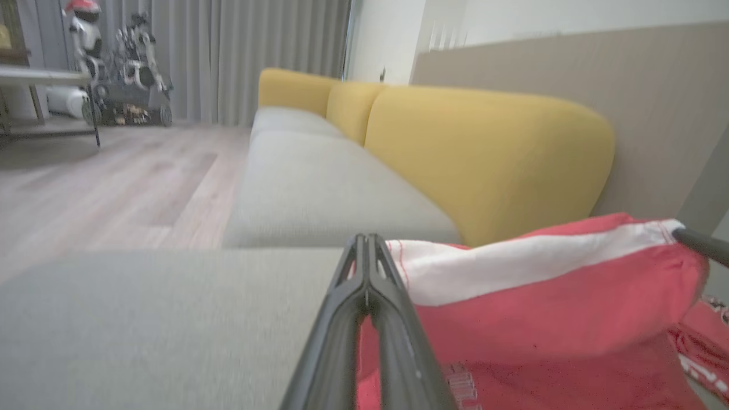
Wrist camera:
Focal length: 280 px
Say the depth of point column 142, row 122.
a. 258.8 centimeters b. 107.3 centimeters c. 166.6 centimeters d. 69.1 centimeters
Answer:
a
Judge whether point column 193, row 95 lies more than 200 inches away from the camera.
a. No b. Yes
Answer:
a
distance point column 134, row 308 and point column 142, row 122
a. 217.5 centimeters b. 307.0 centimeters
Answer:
b
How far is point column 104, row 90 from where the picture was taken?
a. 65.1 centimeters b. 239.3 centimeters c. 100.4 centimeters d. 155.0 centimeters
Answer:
b
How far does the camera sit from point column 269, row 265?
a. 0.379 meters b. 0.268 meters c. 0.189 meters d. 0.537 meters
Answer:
a
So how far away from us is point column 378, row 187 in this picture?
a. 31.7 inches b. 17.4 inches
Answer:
a
